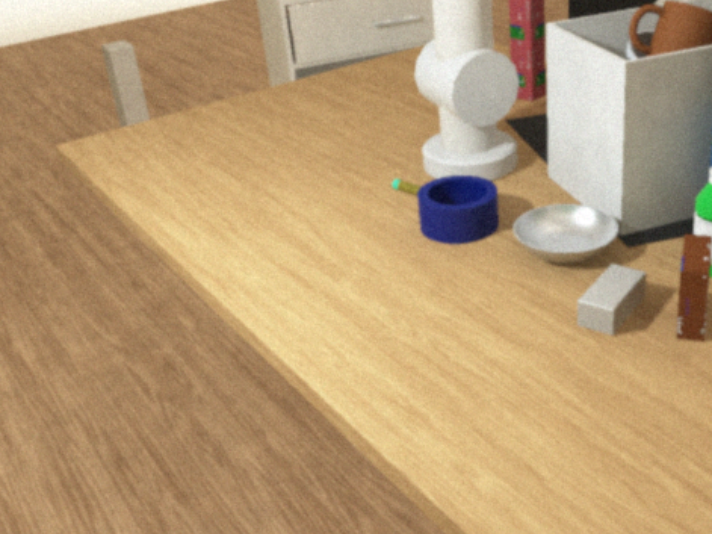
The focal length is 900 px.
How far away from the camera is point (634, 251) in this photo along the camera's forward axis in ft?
3.439

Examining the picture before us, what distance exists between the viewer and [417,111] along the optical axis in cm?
154.4

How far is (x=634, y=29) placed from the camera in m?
1.053

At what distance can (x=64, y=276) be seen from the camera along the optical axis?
261.5 centimetres

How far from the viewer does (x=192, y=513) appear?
173.4 centimetres

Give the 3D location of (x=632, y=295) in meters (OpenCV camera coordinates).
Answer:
(0.292, 0.031, 0.927)

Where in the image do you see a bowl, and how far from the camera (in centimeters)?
(566, 232), 109.7 centimeters

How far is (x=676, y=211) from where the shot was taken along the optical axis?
1090mm

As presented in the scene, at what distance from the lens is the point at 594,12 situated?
2020 millimetres

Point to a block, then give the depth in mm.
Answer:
[611,298], 909 mm

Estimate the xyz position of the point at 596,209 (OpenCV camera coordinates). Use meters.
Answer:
(0.296, -0.071, 1.085)

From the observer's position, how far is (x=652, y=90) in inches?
39.40
